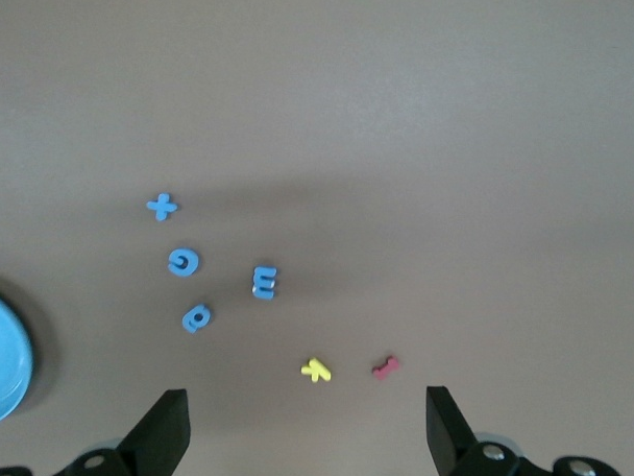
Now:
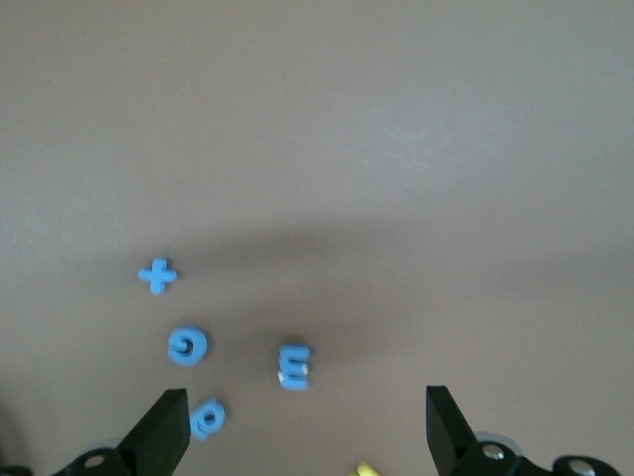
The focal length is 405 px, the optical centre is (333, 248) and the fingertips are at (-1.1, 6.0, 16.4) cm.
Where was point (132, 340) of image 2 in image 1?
[140, 255]
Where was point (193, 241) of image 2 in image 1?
[192, 182]
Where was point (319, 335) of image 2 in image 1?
[295, 262]
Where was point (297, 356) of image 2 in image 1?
[268, 275]
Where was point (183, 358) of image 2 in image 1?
[179, 270]
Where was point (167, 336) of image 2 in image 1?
[167, 254]
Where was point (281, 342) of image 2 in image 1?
[258, 264]
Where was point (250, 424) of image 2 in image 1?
[228, 323]
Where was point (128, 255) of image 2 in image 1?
[138, 189]
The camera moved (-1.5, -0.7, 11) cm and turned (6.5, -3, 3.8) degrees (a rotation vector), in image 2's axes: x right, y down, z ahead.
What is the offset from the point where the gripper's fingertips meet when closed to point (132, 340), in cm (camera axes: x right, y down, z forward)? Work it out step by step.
Match in image 1: (140, 255)
Lens distortion: small
With the camera's turn undone = (140, 255) rotated by (-6.5, 3, -3.8) degrees = (166, 313)
Parallax in x = 166 - 132 = 34 px
Pixels from centre = 166 - 333 = -167 px
Depth = (focal length · move right - pixels from centre · move ahead) / parallax = (405 · (-1.5) - (-167) · 11) / 34 = (-607.5 - (-1837)) / 34 = 1229.5 / 34 = 36.2 cm
Right of the camera ≈ -18.1 cm
Down from the camera ≈ 8.4 cm
Offset = (right, down, depth) - fingertips = (-18.1, 8.4, 36.2) - (-1.1, 6.0, 16.4) = (-17.0, 2.4, 19.8) cm
Between the fingers? no
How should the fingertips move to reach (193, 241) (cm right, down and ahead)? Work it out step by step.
Match in image 1: (192, 182)
Lens distortion: small
With the camera's turn undone = (192, 182) rotated by (-6.5, 3, -3.8) degrees = (214, 238)
Parallax in x = 214 - 193 = 21 px
Pixels from centre = 214 - 333 = -119 px
Depth = (focal length · move right - pixels from centre · move ahead) / parallax = (405 · (-1.5) - (-119) · 11) / 21 = (-607.5 - (-1309)) / 21 = 701.5 / 21 = 33.4 cm
Right of the camera = (x - centre x) · depth / focal length = (193 - 333) · 33.4 / 405 = -11.5 cm
Down from the camera = (y - centre y) · depth / focal length = (241 - 248) · 33.4 / 405 = -0.6 cm
Offset = (right, down, depth) - fingertips = (-11.5, -0.6, 33.4) - (-1.1, 6.0, 16.4) = (-10.4, -6.6, 17.0) cm
Between the fingers? no
